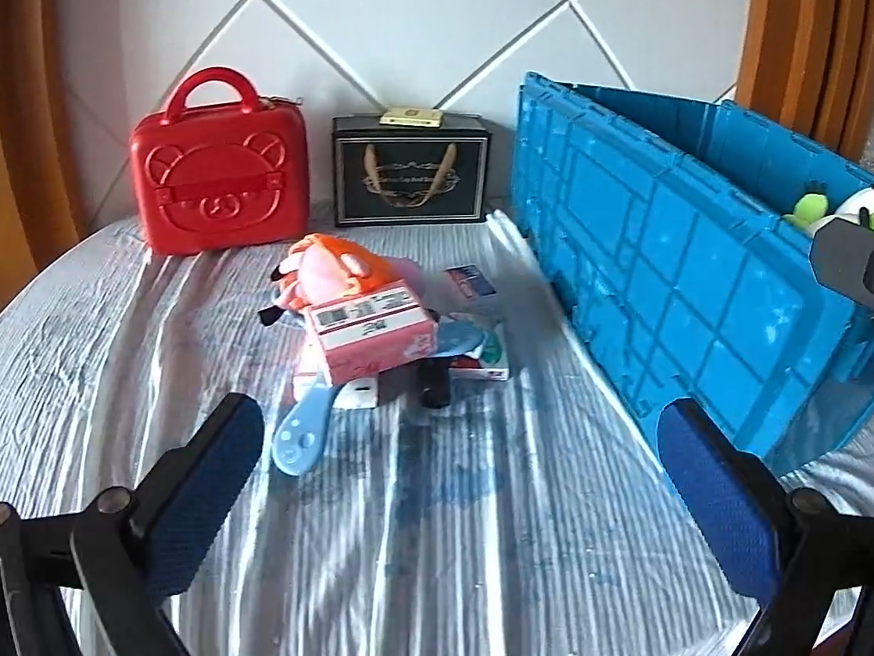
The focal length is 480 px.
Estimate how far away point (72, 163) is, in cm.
75.0
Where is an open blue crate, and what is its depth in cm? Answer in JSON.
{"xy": [676, 264], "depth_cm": 34.8}
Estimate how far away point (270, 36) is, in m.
0.78
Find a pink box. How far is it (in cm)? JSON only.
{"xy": [371, 338], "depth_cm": 44.9}
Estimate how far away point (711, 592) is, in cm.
31.5
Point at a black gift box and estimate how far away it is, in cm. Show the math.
Location: (411, 173)
Edges: (333, 169), (487, 167)
Size in the image = sqrt((487 - 333)^2 + (169 - 167)^2) = 154 px
True size: about 27.3 cm
Distance from the camera = focal length * true size / size in the image = 480 * 27.3 / 154 = 85.1 cm
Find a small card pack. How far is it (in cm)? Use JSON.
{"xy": [468, 281], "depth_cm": 67.9}
